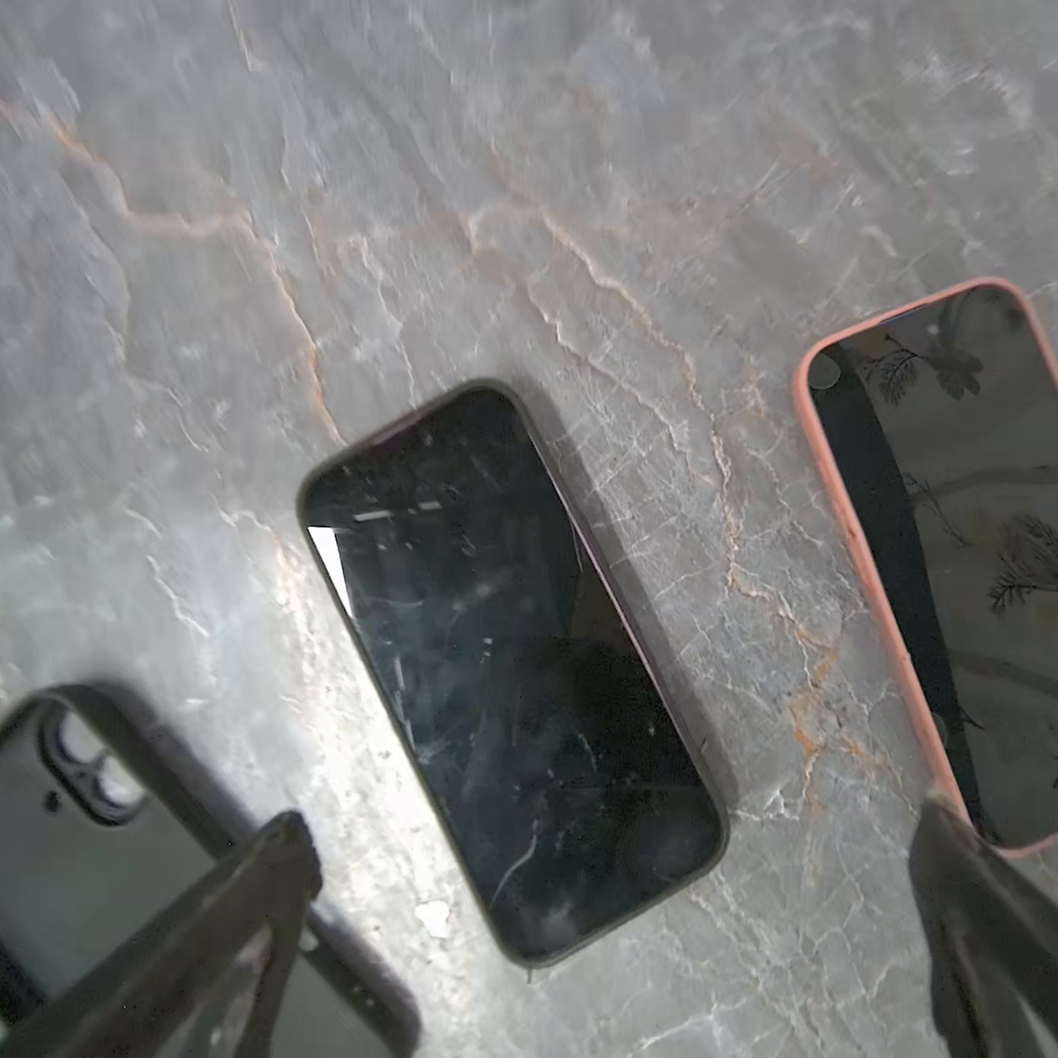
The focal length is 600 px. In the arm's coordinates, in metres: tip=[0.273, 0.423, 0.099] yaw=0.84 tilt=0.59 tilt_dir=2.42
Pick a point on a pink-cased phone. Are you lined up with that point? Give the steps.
Pink-cased phone: pixel (997, 559)
Spot straight below the gripper: (601, 730)
Offset right in the picture ≈ 0.115 m
Offset up in the picture ≈ 0.045 m
Picture right, in the arm's axes = (cos(yaw), sin(yaw)) = (cos(0.84), sin(0.84)) = (0.667, 0.745)
Picture up, in the arm's axes = (-sin(yaw), cos(yaw)) = (-0.745, 0.667)
Move = offset right × picture right + offset up × picture up = 0.115 × (0.667, 0.745) + 0.045 × (-0.745, 0.667) = (0.043, 0.116) m
Goal = tip + move = (0.273, 0.423) + (0.043, 0.116) = (0.316, 0.539) m
Length of the move = √(0.043² + 0.116²) = 0.124 m
Lined up (within 0.02 m)? 0.124 ≥ 0.02, so no
